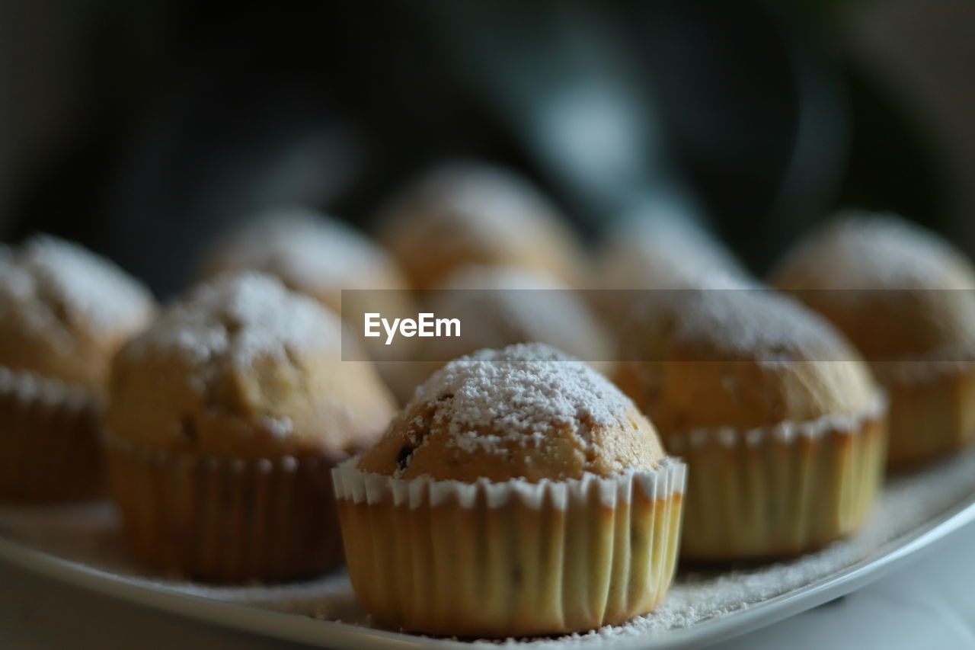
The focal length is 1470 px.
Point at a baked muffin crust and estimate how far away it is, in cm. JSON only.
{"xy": [516, 423], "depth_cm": 27.5}
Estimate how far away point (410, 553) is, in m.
0.273
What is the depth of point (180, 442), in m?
0.321
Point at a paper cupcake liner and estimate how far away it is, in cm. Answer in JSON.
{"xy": [511, 549], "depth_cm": 26.8}
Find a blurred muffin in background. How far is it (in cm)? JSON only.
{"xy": [237, 433], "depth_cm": 31.9}
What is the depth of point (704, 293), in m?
0.347
